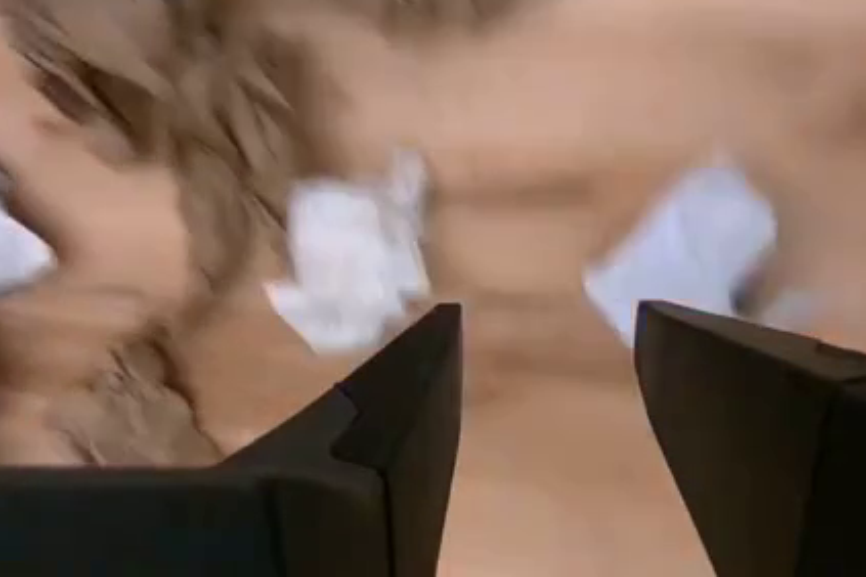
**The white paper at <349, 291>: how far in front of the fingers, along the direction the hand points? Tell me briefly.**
4.8 inches in the pointing direction.

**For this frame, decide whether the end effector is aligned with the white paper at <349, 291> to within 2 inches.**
No.

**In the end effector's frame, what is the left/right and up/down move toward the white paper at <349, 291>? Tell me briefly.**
You'd move 2.4 inches to the left and 2.3 inches down.

